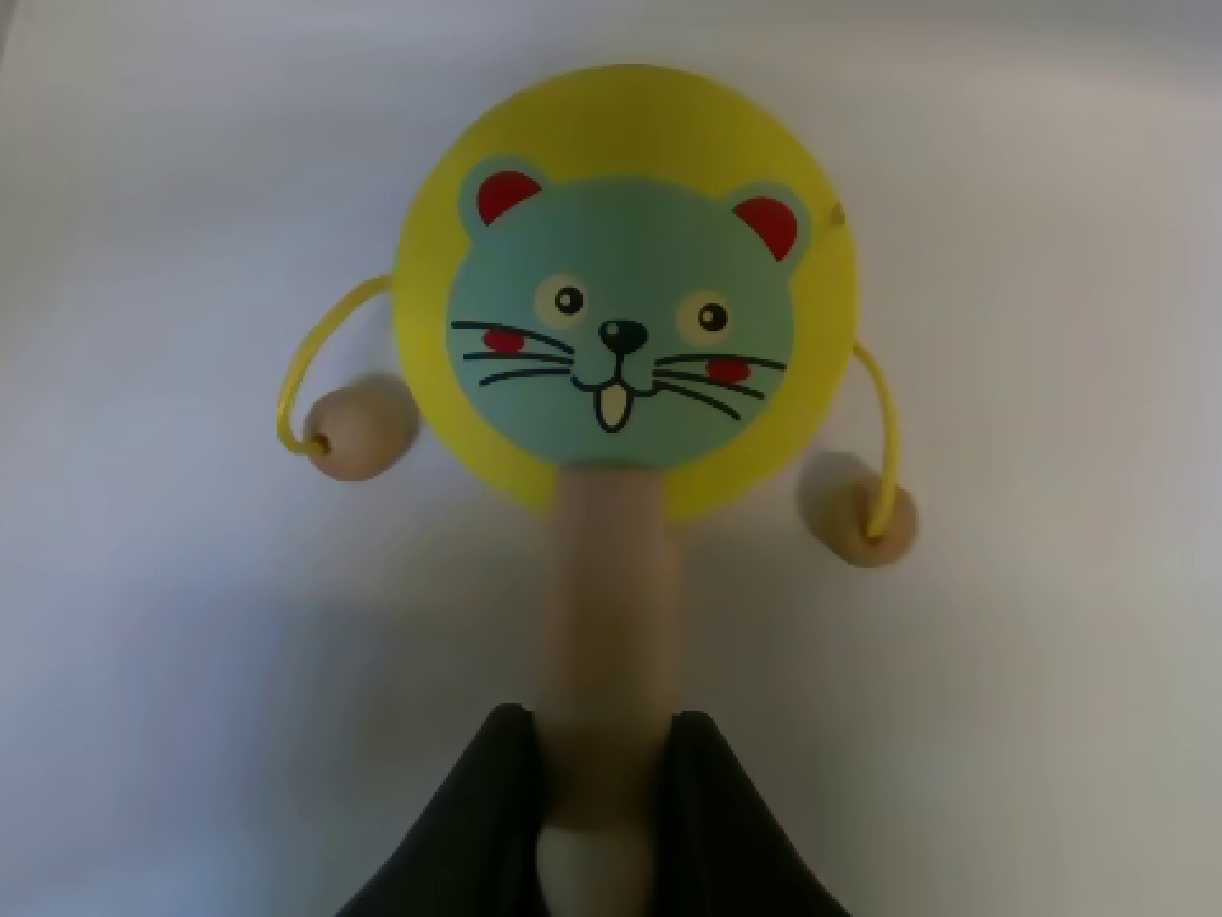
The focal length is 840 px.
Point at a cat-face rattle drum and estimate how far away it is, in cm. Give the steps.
Pixel: (622, 281)
Opposite edges: (598, 461), (663, 69)
Apparent size = sqrt((663 - 598)**2 + (461 - 69)**2) = 397 px
True size ~ 4.4 cm
Distance = focal length * true size / apparent size = 840 * 4.4 / 397 = 9.3 cm
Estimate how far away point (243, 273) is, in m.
0.112
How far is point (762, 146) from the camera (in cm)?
9.3
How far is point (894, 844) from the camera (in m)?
0.103
